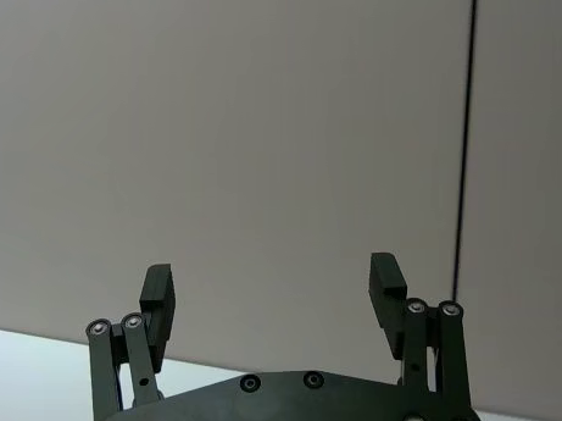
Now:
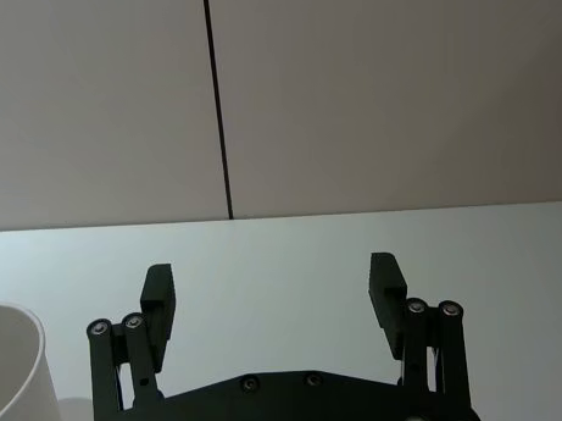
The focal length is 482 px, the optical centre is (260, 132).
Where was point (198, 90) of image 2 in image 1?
[435, 257]
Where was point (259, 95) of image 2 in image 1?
[508, 274]
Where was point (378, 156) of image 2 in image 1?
out of view
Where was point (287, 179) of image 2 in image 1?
[527, 376]
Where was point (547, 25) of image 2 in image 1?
out of view
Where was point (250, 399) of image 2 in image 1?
on the gripper
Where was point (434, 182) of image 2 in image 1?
out of view
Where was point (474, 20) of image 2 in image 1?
out of view
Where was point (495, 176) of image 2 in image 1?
out of view
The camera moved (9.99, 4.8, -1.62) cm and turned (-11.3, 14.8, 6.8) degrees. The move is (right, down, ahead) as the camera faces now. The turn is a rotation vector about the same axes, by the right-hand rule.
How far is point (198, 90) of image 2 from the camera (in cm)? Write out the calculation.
Same point in image 1: (435, 257)
Lens distortion: small
Corrected for the turn = (435, 257) rotated by (11.3, -14.8, -6.8) degrees = (308, 142)
Shift in x = 308 - 198 = 110 px
Pixels from centre = 308 - 260 = 48 px
Depth = (focal length * move right - pixels from centre * move ahead) / shift = (482 * 9.99 - 48 * (-1.62)) / 110 = (4815.18 - (-77.76)) / 110 = 4892.94 / 110 = 44.5 cm
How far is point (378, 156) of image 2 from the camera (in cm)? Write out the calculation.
Same point in image 1: out of view, so can't triangulate
Estimated depth ≈ 47.3 cm
